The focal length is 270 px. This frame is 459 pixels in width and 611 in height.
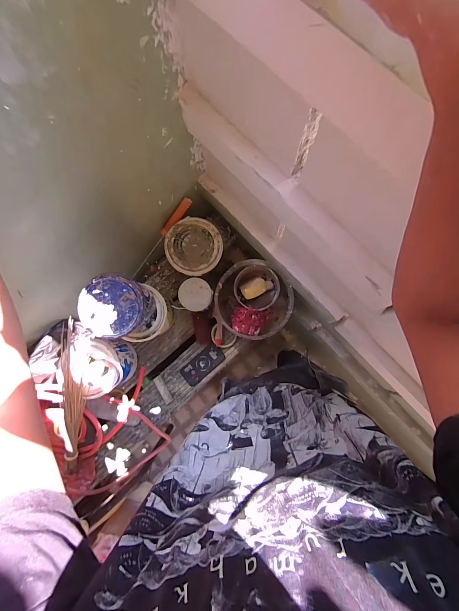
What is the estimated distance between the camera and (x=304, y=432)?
370 mm

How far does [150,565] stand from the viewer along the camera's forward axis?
22.3 centimetres

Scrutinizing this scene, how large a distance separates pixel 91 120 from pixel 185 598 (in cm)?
63.2

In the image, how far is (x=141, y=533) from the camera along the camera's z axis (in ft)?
0.853

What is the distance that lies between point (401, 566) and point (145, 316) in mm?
751

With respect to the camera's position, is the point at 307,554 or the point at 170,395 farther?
the point at 170,395

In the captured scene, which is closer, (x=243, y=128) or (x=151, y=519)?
(x=151, y=519)

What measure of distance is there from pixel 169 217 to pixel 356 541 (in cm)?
84.4

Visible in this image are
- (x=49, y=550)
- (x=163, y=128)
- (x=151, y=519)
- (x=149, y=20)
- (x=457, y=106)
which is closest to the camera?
(x=457, y=106)

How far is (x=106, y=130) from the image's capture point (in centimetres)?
50.1

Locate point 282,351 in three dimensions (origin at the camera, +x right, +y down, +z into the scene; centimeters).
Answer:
(28.4, 24.6, 146.4)

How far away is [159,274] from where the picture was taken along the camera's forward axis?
3.410 feet

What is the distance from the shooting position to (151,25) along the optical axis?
1.369 ft

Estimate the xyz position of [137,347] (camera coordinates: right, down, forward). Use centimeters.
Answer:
(-34.8, 15.8, 102.6)

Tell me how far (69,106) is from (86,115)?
1.28 inches

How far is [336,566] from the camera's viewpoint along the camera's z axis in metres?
0.179

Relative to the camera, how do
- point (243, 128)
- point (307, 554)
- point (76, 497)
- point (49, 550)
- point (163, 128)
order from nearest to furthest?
point (307, 554)
point (49, 550)
point (243, 128)
point (163, 128)
point (76, 497)

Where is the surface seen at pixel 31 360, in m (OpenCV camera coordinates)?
(-0.593, 0.165, 0.814)

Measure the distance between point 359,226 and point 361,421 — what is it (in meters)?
0.318

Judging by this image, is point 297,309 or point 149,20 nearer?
point 149,20

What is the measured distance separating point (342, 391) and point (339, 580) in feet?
1.387

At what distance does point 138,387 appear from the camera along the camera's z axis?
0.933 metres

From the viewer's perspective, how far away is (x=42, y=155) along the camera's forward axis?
1.507 feet
